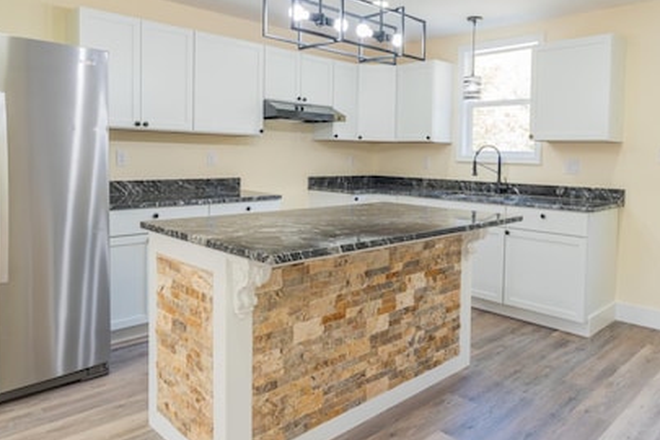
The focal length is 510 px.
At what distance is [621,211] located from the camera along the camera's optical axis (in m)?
3.73

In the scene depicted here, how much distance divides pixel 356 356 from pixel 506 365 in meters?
1.18

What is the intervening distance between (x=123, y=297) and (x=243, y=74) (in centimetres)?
189

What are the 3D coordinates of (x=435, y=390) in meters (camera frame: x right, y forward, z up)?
(0.58, 2.76, -0.91)

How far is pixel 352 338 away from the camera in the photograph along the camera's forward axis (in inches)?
93.1

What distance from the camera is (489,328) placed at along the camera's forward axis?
3.70 metres

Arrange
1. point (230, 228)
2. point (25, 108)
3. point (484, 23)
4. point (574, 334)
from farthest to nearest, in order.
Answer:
1. point (484, 23)
2. point (574, 334)
3. point (25, 108)
4. point (230, 228)

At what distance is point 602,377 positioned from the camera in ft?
9.42

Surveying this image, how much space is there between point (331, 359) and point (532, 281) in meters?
2.05

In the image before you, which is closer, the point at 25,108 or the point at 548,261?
the point at 25,108

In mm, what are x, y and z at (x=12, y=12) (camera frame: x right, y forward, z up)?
(-2003, 3344, 1329)

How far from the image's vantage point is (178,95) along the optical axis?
148 inches

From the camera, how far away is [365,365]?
96.4 inches

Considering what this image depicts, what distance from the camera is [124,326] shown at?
137 inches

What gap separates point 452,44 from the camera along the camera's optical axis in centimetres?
474

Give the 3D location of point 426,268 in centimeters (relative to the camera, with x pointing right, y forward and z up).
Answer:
(51, 263, -25)

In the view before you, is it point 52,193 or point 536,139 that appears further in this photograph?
point 536,139

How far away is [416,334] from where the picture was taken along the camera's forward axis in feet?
8.75

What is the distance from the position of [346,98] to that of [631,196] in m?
2.63

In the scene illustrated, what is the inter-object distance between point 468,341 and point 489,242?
46.4 inches

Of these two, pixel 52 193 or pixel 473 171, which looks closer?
pixel 52 193

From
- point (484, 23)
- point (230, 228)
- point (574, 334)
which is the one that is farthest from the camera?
point (484, 23)

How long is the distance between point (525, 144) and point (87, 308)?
3507mm
